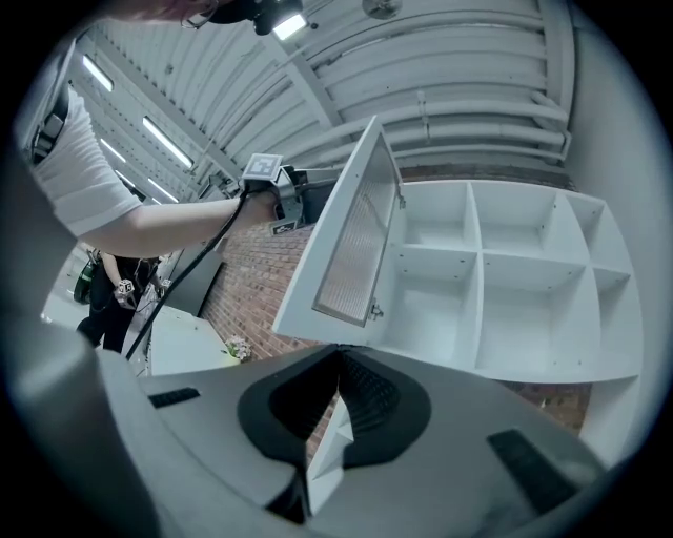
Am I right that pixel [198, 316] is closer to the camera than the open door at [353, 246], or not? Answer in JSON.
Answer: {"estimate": false}
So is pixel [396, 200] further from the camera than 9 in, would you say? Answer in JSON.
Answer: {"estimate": true}
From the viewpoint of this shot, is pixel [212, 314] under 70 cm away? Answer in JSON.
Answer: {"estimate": false}
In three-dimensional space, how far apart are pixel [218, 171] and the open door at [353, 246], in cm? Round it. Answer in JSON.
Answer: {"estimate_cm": 353}
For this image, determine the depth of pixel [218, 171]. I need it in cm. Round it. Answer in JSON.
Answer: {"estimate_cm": 233}
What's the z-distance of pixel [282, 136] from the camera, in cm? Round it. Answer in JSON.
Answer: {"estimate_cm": 148}
